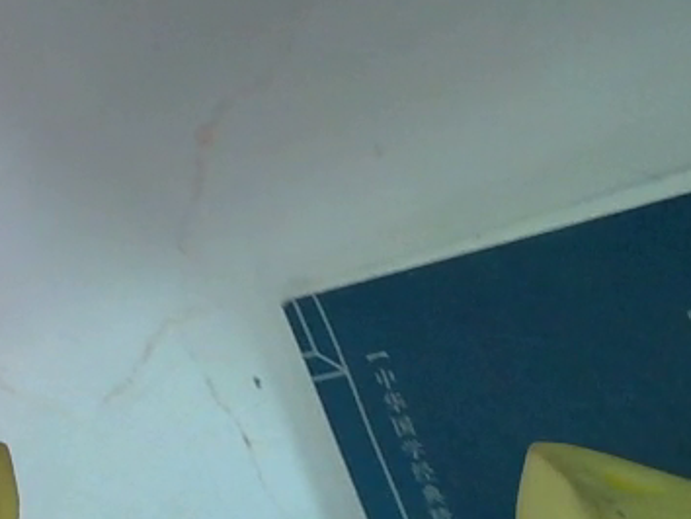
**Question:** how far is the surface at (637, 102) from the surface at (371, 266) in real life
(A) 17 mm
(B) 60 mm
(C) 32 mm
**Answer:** (B) 60 mm

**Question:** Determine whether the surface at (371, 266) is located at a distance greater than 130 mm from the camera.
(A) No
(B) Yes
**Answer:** (B) Yes

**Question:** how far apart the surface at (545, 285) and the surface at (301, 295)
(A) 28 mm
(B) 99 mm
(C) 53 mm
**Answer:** (C) 53 mm

